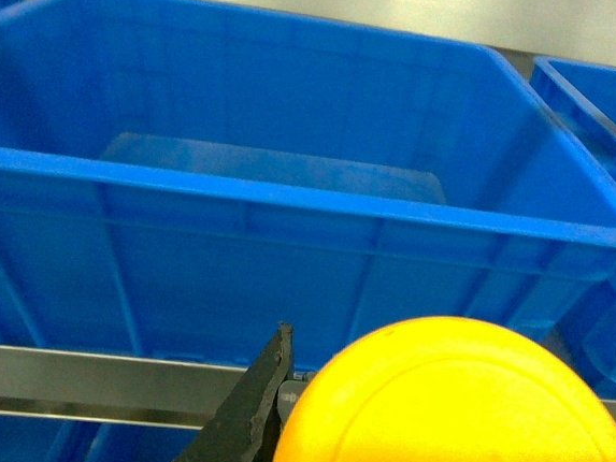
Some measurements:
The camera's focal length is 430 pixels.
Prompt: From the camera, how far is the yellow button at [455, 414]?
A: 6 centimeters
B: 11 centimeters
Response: A

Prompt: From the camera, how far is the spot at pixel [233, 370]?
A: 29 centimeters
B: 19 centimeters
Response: A

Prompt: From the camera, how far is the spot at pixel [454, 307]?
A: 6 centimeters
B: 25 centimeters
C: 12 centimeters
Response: B

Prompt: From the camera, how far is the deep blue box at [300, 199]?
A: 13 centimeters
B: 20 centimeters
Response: B

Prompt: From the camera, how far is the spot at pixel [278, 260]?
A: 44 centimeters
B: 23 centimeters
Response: B

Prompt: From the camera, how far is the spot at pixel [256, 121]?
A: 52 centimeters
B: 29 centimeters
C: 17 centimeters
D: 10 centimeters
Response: A

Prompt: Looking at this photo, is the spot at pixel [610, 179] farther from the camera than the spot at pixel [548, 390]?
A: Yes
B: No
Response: A

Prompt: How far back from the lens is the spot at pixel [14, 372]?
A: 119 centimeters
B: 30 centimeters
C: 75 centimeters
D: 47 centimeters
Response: B

